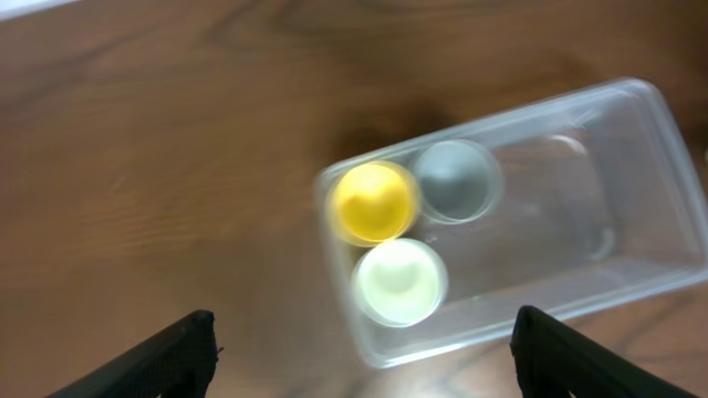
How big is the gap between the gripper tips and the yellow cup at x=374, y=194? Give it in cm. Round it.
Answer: approx 26 centimetres
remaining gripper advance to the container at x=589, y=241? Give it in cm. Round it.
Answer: I'd say 28 centimetres.
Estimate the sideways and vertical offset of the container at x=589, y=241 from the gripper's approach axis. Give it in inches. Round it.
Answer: In the end effector's frame, pointing the fingers straight at the container at x=589, y=241 calls for a shift of 10 inches to the right and 6 inches down.
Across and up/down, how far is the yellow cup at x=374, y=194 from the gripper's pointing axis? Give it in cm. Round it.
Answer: The gripper should go 2 centimetres to the right and 8 centimetres down.
